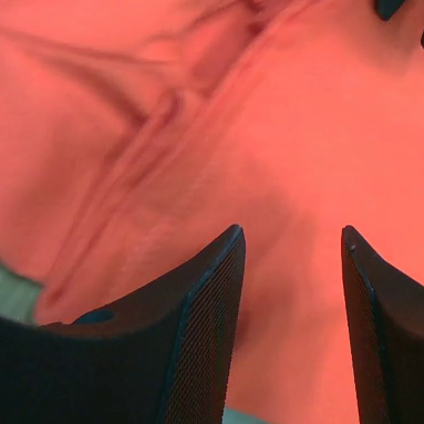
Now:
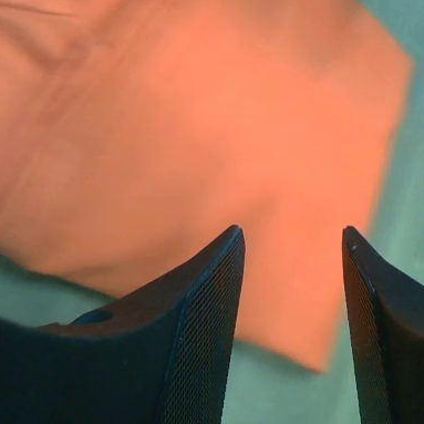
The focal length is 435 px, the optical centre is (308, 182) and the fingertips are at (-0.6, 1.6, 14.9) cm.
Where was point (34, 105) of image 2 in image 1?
[117, 163]
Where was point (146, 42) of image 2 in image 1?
[245, 86]
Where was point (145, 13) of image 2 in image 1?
[248, 57]
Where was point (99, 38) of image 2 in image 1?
[193, 86]
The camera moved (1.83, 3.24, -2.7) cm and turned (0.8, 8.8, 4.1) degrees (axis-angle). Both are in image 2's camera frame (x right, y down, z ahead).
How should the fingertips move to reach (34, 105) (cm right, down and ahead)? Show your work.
Same point in image 1: (117, 163)
Lens distortion: small
With the camera's turn undone = (117, 163) rotated by (-0.8, -8.8, -4.1) degrees = (30, 185)
Shift in y = 185 - 105 = 80 px
Pixels from centre = 185 - 182 = 3 px
Depth = (focal length * move down - pixels from centre * move ahead) / shift = (435 * 3.24 - 3 * (-2.7)) / 80 = (1409.4 - (-8.1)) / 80 = 1417.5 / 80 = 17.7 cm
Right of the camera ~ -11.3 cm
Down from the camera ~ -3.2 cm
From the fingertips = (right, down, depth) - fingertips = (-11.3, -3.2, 17.7) - (-0.6, 1.6, 14.9) = (-10.7, -4.8, 2.8) cm
Between the fingers? no
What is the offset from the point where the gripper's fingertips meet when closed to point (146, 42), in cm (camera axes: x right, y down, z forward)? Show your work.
Same point in image 1: (245, 86)
Lens distortion: small
With the camera's turn undone = (245, 86) rotated by (-0.8, -8.8, -4.1) degrees = (168, 96)
Shift in y = 96 - 42 = 54 px
Pixels from centre = 96 - 182 = -86 px
Depth = (focal length * move down - pixels from centre * move ahead) / shift = (435 * 3.24 - (-86) * (-2.7)) / 54 = (1409.4 - 232.2) / 54 = 1177.2 / 54 = 21.8 cm
Right of the camera = (x - centre x) * depth / focal length = (146 - 308) * 21.8 / 435 = -8.1 cm
Down from the camera = (y - centre y) * depth / focal length = (42 - 182) * 21.8 / 435 = -7.0 cm
From the fingertips = (right, down, depth) - fingertips = (-8.1, -7.0, 21.8) - (-0.6, 1.6, 14.9) = (-7.5, -8.6, 6.9) cm
Between the fingers? no
